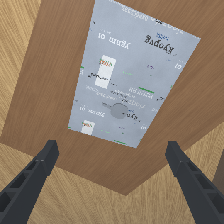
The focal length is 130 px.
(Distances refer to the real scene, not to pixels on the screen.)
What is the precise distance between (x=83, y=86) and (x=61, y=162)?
208 mm

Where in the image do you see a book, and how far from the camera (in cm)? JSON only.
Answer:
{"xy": [126, 72], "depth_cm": 19.5}

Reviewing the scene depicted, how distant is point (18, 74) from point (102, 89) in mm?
140

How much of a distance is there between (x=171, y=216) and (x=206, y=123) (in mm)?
355

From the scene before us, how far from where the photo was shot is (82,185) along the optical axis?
1.175ft

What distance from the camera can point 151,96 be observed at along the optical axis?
0.213 meters

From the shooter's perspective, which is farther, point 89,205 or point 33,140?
point 89,205

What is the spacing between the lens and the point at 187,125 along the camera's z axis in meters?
0.250

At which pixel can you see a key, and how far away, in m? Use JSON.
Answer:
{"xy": [117, 110], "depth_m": 0.224}

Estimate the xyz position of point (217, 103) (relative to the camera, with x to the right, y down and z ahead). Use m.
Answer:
(0.182, -0.016, 0.226)

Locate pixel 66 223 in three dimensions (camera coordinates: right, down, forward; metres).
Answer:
(-0.162, 0.396, 0.473)

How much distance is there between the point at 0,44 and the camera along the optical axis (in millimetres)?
197

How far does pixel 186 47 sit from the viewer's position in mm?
176

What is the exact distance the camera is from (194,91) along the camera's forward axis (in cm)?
21.7

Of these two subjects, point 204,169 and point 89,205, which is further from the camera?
point 89,205

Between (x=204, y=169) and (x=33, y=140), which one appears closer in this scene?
(x=33, y=140)

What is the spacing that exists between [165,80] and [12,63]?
9.42 inches

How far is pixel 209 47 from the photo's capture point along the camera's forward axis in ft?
0.610

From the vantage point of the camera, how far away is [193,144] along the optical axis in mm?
273
